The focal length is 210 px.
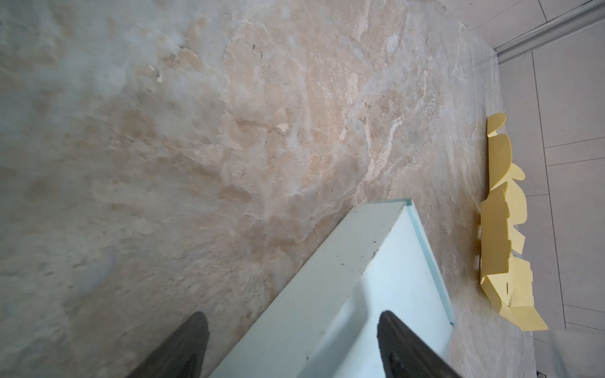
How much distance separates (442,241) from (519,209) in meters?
0.33

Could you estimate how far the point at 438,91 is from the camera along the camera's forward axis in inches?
10.74

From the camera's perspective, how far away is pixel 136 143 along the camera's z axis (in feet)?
0.29

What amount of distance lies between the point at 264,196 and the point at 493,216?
32.4 centimetres

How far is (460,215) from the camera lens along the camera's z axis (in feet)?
0.95

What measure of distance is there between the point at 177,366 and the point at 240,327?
42 millimetres

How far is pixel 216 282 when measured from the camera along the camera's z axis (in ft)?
0.34

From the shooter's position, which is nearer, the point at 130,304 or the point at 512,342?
the point at 130,304

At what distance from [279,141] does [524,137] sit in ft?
2.23

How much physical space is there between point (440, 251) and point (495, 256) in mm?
80

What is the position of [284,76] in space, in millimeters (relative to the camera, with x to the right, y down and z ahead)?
(-5, -74, 134)

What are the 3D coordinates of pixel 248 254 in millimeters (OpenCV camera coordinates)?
(-24, 27, 113)

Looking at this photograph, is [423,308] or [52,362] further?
[423,308]

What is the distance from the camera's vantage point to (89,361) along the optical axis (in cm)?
7.7

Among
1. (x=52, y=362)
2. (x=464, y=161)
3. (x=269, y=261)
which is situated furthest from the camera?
(x=464, y=161)

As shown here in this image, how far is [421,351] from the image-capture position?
6.7cm

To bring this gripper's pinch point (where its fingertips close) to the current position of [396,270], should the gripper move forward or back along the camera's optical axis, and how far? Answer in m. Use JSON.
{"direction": "forward", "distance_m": 0.025}

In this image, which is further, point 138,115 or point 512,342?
point 512,342

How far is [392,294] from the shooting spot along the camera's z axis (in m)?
0.12

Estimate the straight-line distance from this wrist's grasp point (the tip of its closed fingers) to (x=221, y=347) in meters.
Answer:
0.04

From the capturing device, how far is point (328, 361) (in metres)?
0.09

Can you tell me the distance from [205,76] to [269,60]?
1.69 inches

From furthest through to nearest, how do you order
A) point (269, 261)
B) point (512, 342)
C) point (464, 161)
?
point (512, 342) > point (464, 161) > point (269, 261)

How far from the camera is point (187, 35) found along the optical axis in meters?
0.10

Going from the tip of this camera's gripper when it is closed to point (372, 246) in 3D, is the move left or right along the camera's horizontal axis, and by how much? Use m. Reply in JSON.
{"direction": "right", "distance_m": 0.044}

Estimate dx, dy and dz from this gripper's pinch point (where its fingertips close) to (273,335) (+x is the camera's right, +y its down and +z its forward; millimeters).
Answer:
(-8, 8, 5)

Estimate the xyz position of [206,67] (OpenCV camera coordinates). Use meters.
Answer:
(-0.044, -0.063, 0.108)
